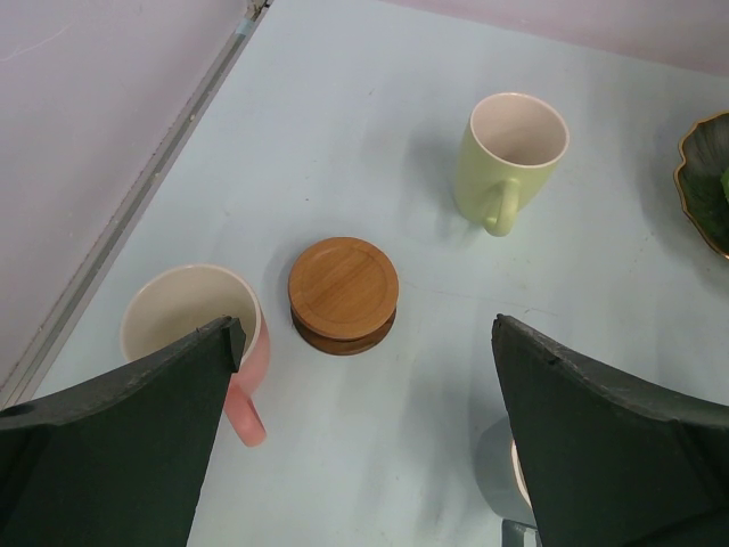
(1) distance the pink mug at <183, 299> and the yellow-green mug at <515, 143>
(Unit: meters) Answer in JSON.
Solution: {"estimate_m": 0.307}
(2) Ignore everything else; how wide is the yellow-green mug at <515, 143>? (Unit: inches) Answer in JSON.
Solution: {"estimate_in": 2.9}
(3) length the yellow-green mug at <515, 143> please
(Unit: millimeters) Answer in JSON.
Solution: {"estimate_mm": 116}
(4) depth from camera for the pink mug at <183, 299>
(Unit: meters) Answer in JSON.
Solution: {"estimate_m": 0.297}
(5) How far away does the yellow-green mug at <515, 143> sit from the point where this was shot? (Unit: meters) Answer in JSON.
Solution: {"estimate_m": 0.398}
